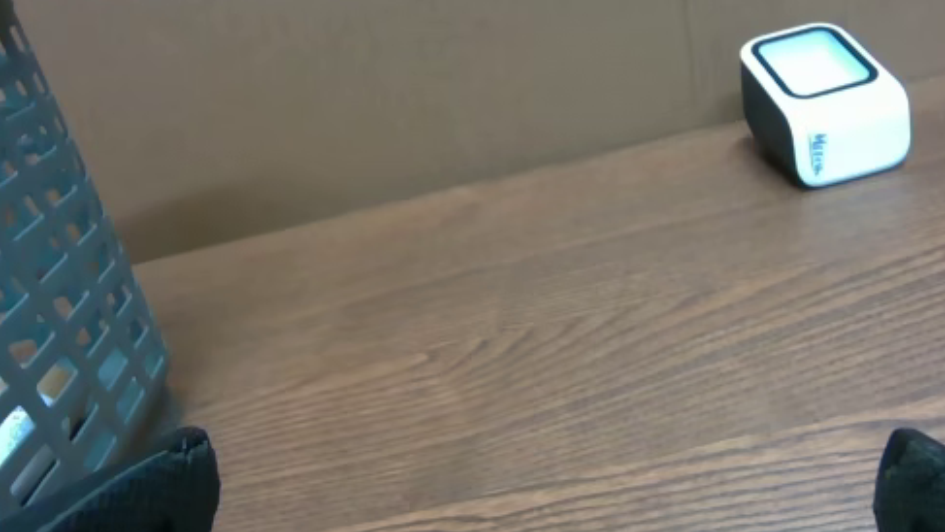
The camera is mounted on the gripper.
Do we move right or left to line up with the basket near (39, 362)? Left, that's it.
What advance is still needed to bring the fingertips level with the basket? Close to 6.3 inches.
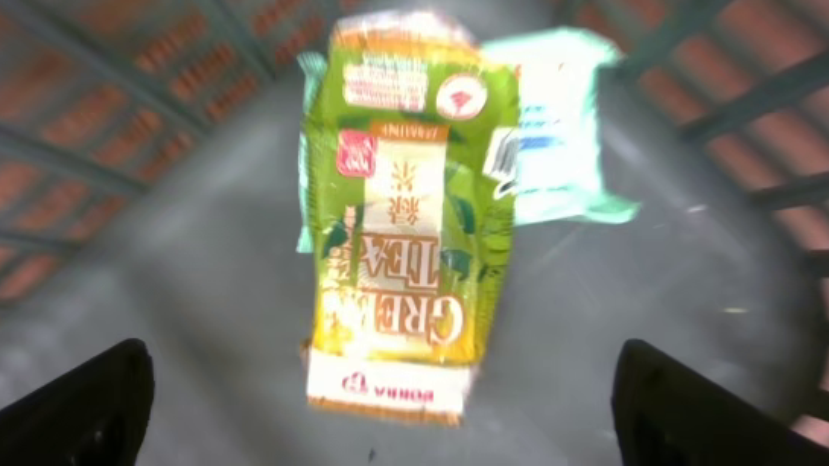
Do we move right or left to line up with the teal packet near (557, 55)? Right, that's it.
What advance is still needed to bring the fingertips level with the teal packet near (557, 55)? Close to 4.9 inches.
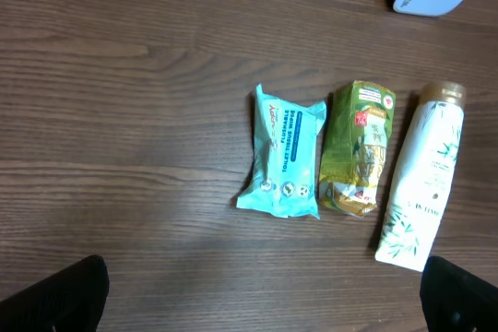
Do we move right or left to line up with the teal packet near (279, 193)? Right, that's it.
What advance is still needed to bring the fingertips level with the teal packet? Close to 6.8 inches.
